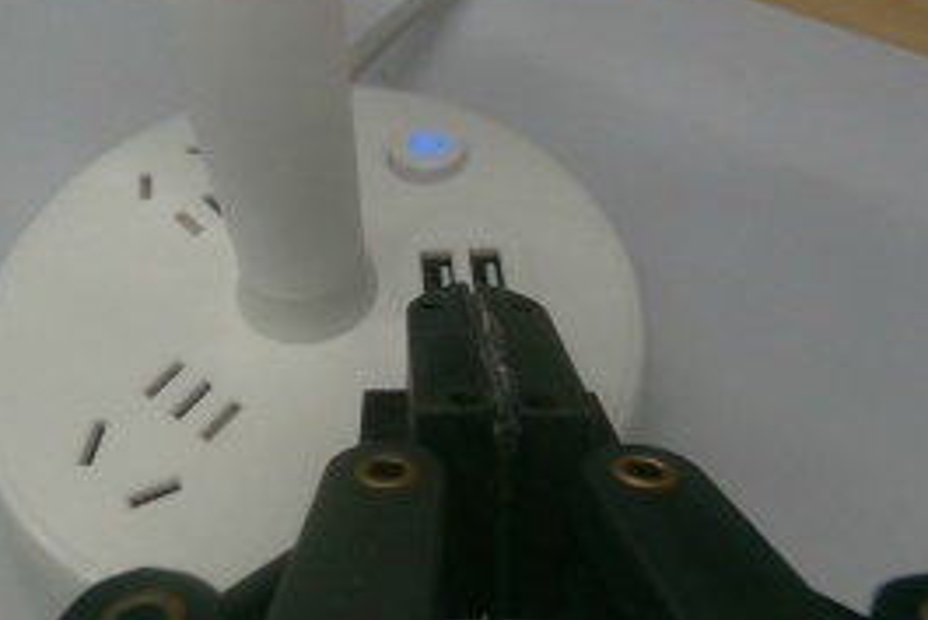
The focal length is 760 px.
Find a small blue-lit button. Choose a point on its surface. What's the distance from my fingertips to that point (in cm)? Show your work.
Where the fingertips would meet: at (454, 355), depth: about 11.2 cm
Small blue-lit button: at (428, 152), depth: about 15.1 cm
Forward = object depth - fingertip depth = 15.1 - 11.2 = 3.9 cm
Right of the fingertips: about -0.2 cm
Down from the fingertips: about -3.8 cm
Straight-line distance = sqrt(forward^2 + right^2 + down^2) = sqrt(3.9^2 + (-0.2)^2 + (-3.8)^2) = 5.4 cm
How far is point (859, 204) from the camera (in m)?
0.184
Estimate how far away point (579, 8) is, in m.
0.235
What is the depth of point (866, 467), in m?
0.144
